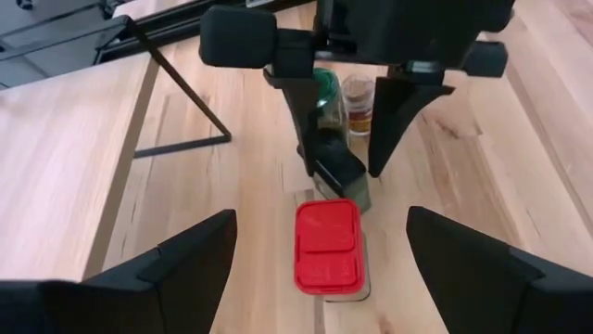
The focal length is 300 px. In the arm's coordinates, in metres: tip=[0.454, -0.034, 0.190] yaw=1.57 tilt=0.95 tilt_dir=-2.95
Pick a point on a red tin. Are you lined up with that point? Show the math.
Red tin: at (326, 246)
Where the gripper would land if it went straight down: (357, 283)
Gap right in the image ≈ -0.019 m
Gap up in the image ≈ 0.025 m
Image right, in the arm's axes = (cos(yaw), sin(yaw)) = (cos(1.57), sin(1.57)) = (0.001, 1.000)
Image up, in the arm's axes = (-sin(yaw), cos(yaw)) = (-1.000, 0.001)
Move = gap right × image right + gap up × image up = -0.019 × (0.001, 1.000) + 0.025 × (-1.000, 0.001) = (-0.025, -0.019) m
New position = tip + move = (0.454, -0.034) + (-0.025, -0.019) = (0.429, -0.053) m
Length of the move = √((-0.025)² + (-0.019)²) = 0.031 m
Lined up (within 0.02 m)? 0.031 ≥ 0.02, so no
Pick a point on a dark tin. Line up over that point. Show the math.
Dark tin: at (337, 171)
Where the gripper would land if it went straight down: (357, 283)
Gap right in the image ≈ -0.006 m
Gap up in the image ≈ 0.081 m
Image right, in the arm's axes = (cos(yaw), sin(yaw)) = (cos(1.57), sin(1.57)) = (0.001, 1.000)
Image up, in the arm's axes = (-sin(yaw), cos(yaw)) = (-1.000, 0.001)
Move = gap right × image right + gap up × image up = -0.006 × (0.001, 1.000) + 0.081 × (-1.000, 0.001) = (-0.081, -0.006) m
New position = tip + move = (0.454, -0.034) + (-0.081, -0.006) = (0.373, -0.040) m
Length of the move = √((-0.081)² + (-0.006)²) = 0.081 m
Lined up already (within 0.02 m)? 0.081 ≥ 0.02, so no
